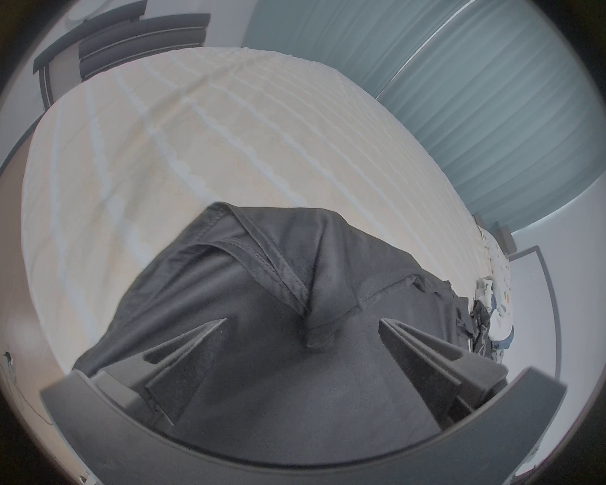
Tell me the distance from the viewpoint to pixel column 189, row 110.

16.0 cm

What's the camera's distance to pixel column 278, row 372?

10.8 cm

Measure the straight-line distance from pixel column 251, row 264 to pixel column 278, row 372.

9.1 cm

Judging from the image, how far is pixel column 295, row 254 from pixel column 189, row 110?

24.6 cm

Please tell me whether pixel column 295, row 254 or pixel column 334, row 237 is farther from the camera.

pixel column 334, row 237

